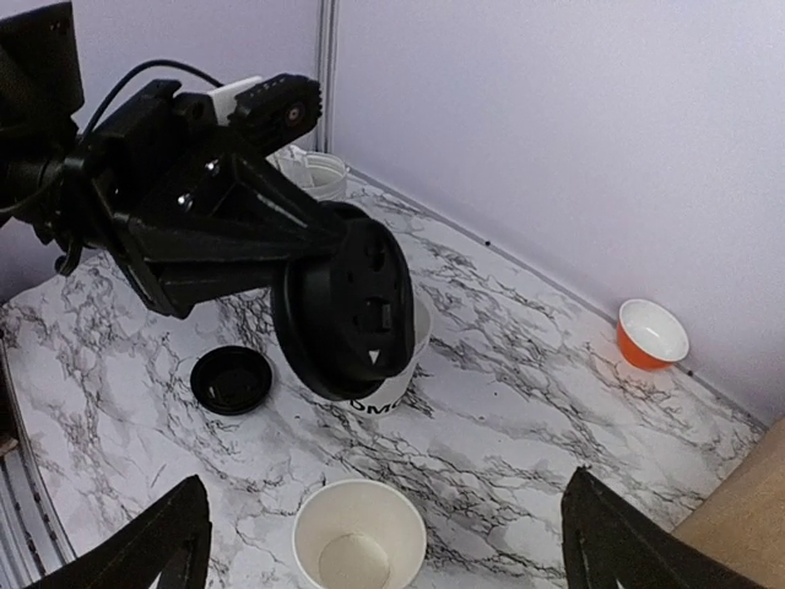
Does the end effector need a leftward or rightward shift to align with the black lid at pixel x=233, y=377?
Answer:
In this image, the black lid at pixel x=233, y=377 sits on the gripper's left.
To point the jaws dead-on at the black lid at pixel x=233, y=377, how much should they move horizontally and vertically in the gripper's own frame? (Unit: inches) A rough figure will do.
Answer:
To line the gripper up with the black lid at pixel x=233, y=377 in its own frame, it should move 7in to the left and 8in down.
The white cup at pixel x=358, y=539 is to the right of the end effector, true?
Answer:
No.
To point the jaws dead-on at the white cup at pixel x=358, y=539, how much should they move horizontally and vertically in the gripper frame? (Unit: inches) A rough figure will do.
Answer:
Aligning the claw with the white cup at pixel x=358, y=539 in the tool frame takes 1in to the left and 10in down.
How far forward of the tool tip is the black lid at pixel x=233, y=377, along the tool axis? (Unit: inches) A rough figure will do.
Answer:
The forward offset of the black lid at pixel x=233, y=377 from the gripper's fingertips along the gripper's axis is 12in.
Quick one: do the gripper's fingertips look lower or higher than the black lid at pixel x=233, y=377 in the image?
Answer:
The gripper's fingertips are lower in the image.
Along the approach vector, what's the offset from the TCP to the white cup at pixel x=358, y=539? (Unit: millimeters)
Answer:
The forward distance from the fingertips along the gripper's pointing direction to the white cup at pixel x=358, y=539 is 141mm.
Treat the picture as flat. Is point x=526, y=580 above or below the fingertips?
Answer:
Point x=526, y=580 appears below the fingertips in the picture.
